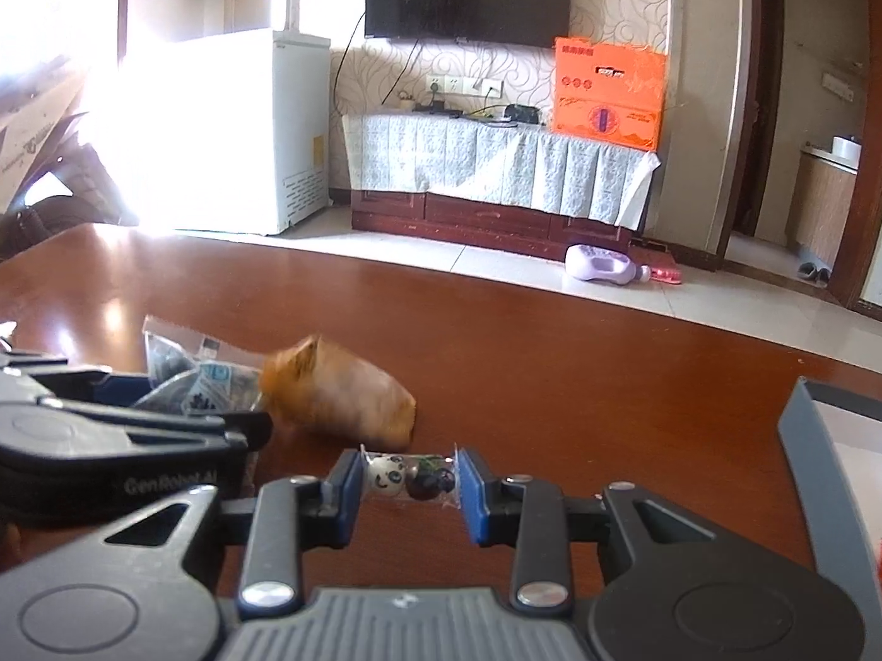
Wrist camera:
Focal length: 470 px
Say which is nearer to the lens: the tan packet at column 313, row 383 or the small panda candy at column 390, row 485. the small panda candy
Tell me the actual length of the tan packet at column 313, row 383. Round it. approximately 3 in
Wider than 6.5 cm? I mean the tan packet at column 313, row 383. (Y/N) N
